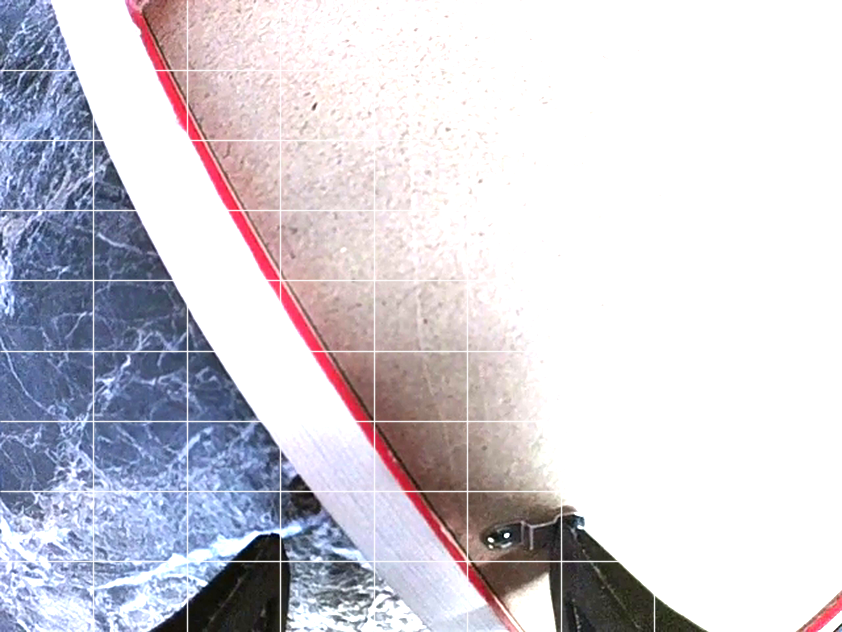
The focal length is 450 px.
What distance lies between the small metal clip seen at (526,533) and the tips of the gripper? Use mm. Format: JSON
{"estimate_mm": 25}

